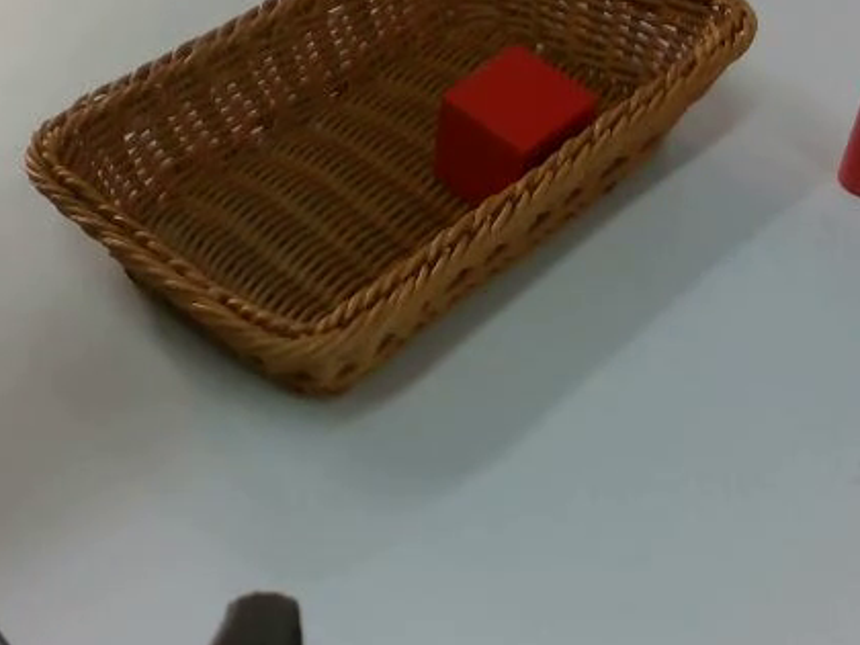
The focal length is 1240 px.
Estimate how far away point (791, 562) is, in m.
0.436
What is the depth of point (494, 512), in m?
0.457
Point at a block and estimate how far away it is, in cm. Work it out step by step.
Position in the image: (517, 109)
Edge pixels: (434, 169), (564, 75)
Apparent size = √((564 - 434)² + (169 - 75)²) = 160 px
Real size ≈ 6.8 cm
Distance from the camera = focal length · real size / apparent size = 1240 · 6.8 / 160 = 52.7 cm
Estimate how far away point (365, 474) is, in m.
0.472
